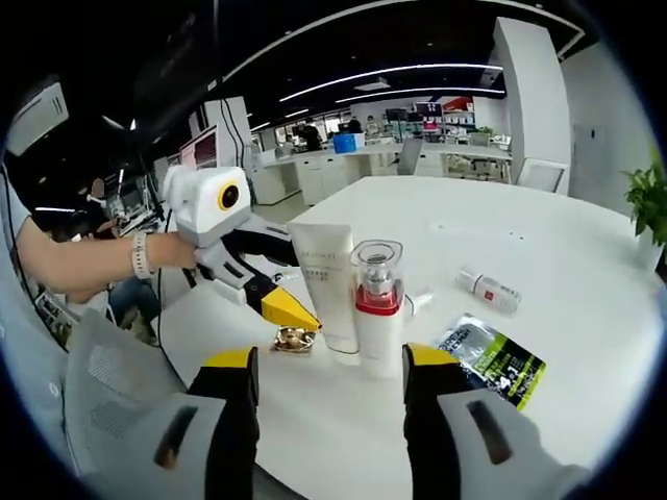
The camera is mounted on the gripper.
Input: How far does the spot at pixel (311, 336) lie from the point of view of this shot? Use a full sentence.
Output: The estimated depth of the spot at pixel (311, 336) from the camera is 11.8 inches.
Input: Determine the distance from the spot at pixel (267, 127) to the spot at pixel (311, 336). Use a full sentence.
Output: The Euclidean distance from the spot at pixel (267, 127) to the spot at pixel (311, 336) measures 225.4 inches.
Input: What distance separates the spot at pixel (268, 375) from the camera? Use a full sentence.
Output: From where the picture was taken, the spot at pixel (268, 375) is about 9.8 inches away.
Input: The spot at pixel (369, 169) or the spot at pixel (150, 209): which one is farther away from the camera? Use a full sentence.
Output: Of the two, the spot at pixel (369, 169) and the spot at pixel (150, 209), the farther is the spot at pixel (369, 169).
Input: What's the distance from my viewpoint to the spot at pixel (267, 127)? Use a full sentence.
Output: The range from the camera to the spot at pixel (267, 127) is 187.6 inches.
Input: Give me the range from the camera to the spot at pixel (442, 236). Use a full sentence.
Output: From where the picture was taken, the spot at pixel (442, 236) is about 18.6 inches away.
